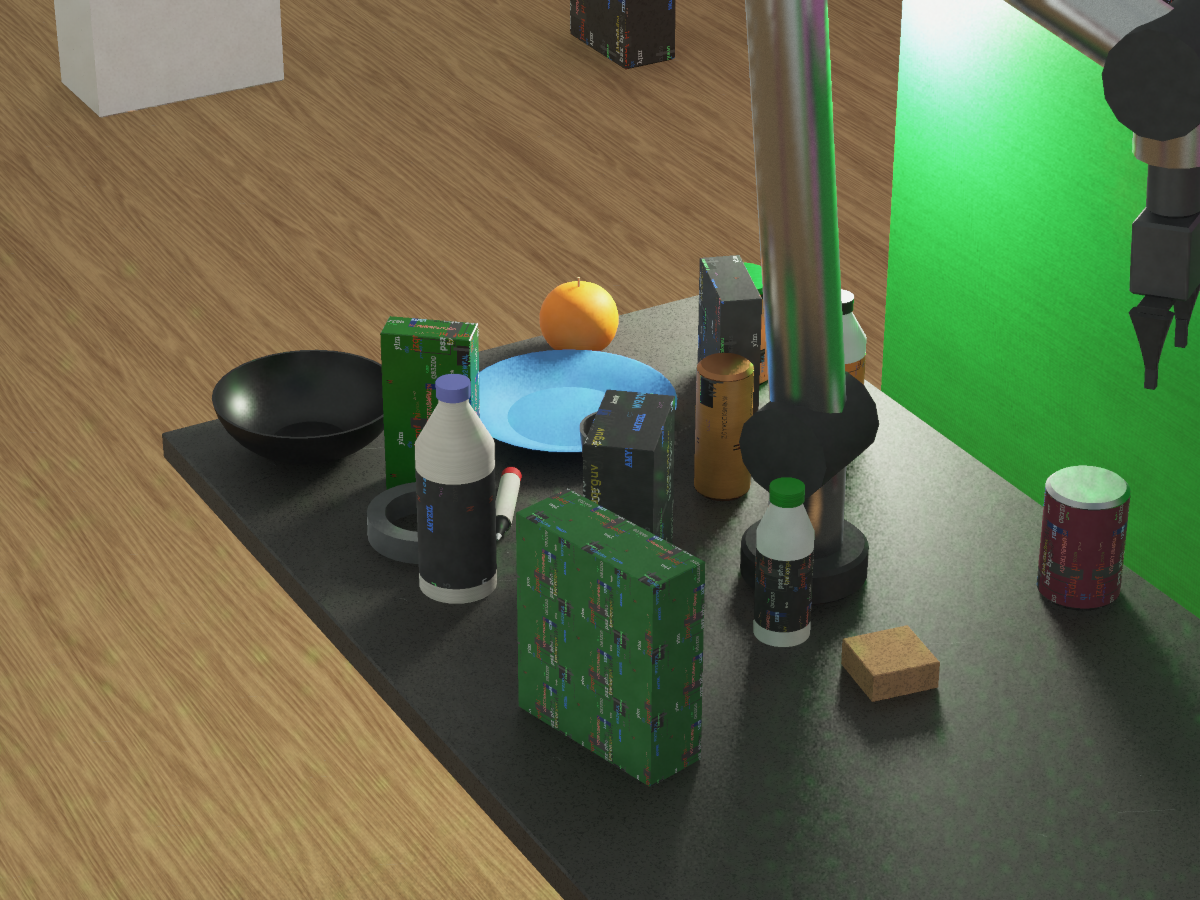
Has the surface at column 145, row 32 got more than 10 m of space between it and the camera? No
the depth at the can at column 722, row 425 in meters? The image puts the can at column 722, row 425 at a depth of 2.67 m.
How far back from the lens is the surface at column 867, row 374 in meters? The surface at column 867, row 374 lies at roughly 4.62 m from the camera.
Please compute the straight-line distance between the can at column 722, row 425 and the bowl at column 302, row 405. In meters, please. The Euclidean distance from the can at column 722, row 425 to the bowl at column 302, row 405 measures 0.45 m.
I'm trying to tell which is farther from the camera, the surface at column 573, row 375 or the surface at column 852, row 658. Of the surface at column 573, row 375 and the surface at column 852, row 658, the one sitting further away is the surface at column 573, row 375.
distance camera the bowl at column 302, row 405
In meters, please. The camera sees the bowl at column 302, row 405 at a depth of 2.86 m.
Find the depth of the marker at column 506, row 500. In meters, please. The range from the camera to the marker at column 506, row 500 is 2.68 m.
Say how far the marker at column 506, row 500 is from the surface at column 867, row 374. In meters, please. The straight-line distance between the marker at column 506, row 500 and the surface at column 867, row 374 is 2.01 m.
